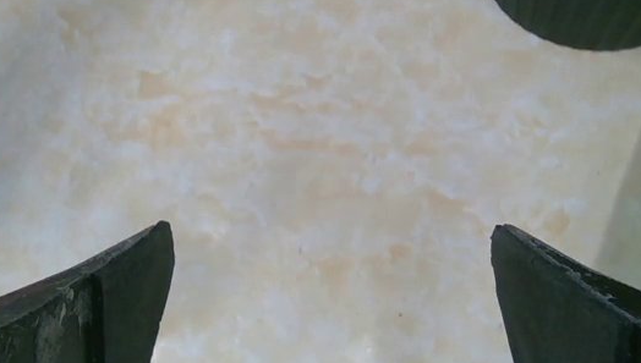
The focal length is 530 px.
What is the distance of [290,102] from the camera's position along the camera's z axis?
1.425 ft

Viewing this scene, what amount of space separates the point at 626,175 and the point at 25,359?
0.380 m

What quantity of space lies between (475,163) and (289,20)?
0.203 meters

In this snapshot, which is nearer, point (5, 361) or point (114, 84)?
point (5, 361)

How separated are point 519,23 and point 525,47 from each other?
0.020 m

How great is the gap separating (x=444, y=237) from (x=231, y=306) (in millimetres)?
164

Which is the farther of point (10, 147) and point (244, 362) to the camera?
point (10, 147)

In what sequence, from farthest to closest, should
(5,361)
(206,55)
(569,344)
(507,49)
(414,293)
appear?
(206,55), (507,49), (414,293), (569,344), (5,361)

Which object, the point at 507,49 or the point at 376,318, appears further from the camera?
the point at 507,49

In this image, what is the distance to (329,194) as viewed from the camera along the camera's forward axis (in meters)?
0.404

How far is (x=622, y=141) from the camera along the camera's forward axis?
1.200 ft

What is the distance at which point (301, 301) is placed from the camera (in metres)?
0.386

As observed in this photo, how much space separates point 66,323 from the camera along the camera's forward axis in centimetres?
9.3

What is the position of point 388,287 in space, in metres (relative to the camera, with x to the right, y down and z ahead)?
(0.048, 0.075, 0.374)

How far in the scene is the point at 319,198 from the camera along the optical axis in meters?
0.405

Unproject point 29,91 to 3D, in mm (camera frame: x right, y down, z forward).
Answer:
(-269, -84, 499)

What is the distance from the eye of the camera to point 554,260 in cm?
10.8

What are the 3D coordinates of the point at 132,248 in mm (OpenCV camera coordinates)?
(-42, 15, 122)

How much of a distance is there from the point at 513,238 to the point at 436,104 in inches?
11.35

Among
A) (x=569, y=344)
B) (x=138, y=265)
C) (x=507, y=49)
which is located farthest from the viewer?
(x=507, y=49)

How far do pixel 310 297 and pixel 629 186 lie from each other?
0.238 meters

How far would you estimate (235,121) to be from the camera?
0.441 m

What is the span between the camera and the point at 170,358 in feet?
1.300
